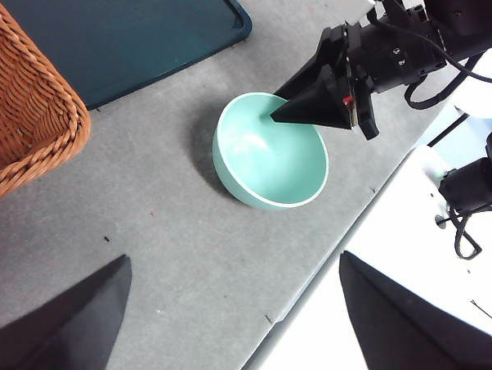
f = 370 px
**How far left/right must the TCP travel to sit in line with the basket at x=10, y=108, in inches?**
7.1 inches left

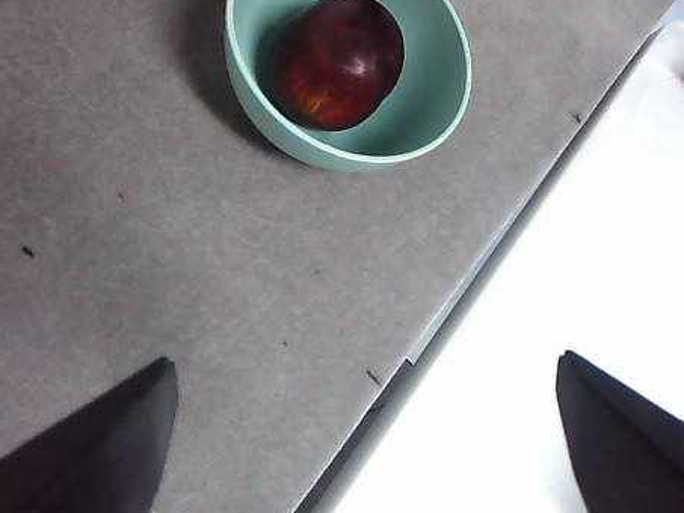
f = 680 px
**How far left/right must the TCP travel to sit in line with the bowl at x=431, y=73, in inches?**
1.2 inches right

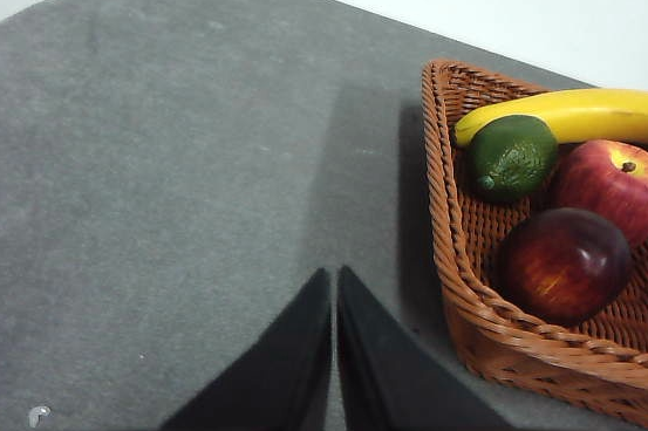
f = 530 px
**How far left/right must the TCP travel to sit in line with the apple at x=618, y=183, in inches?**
6.7 inches right

